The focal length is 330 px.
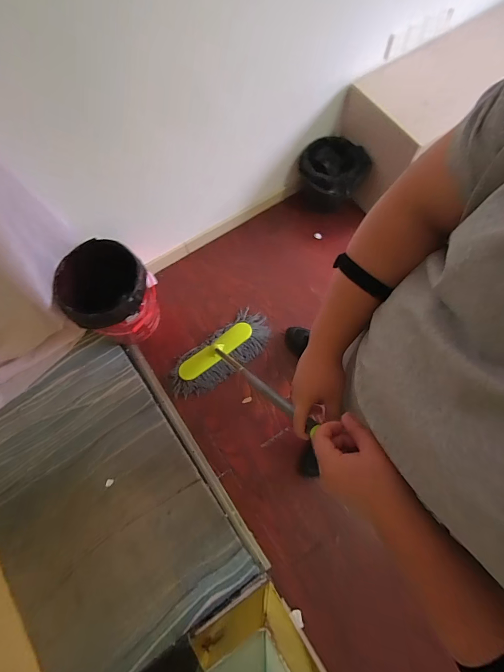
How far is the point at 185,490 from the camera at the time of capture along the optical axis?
1358 millimetres

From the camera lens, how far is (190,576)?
123.8cm

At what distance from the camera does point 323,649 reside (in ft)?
3.93

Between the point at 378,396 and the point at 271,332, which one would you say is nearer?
the point at 378,396

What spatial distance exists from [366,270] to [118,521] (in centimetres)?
136.9

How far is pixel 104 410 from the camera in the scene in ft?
4.83

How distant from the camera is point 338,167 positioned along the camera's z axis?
1.61 metres

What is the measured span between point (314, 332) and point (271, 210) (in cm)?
143.0

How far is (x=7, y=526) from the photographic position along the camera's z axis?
4.303 ft

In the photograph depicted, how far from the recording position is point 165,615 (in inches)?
46.85

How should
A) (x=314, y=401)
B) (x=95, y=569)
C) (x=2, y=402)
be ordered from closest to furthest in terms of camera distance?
(x=314, y=401)
(x=95, y=569)
(x=2, y=402)

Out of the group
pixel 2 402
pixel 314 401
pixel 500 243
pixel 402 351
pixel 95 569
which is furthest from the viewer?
pixel 2 402

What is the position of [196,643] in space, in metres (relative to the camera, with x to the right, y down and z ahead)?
(-0.195, 1.074, 1.164)

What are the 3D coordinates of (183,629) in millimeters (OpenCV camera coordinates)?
(-242, 1034, 1178)

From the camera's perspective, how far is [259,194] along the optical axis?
69.89 inches

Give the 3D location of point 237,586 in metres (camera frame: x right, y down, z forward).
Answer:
(-0.053, 0.922, 1.227)

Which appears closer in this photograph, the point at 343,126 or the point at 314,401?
the point at 314,401

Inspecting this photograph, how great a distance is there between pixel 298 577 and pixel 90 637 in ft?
2.49

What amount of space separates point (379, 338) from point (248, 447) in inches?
44.99

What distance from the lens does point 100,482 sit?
1358 millimetres

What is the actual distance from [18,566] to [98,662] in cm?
45.2

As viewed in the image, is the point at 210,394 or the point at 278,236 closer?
the point at 210,394

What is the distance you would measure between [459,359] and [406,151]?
167.4 centimetres
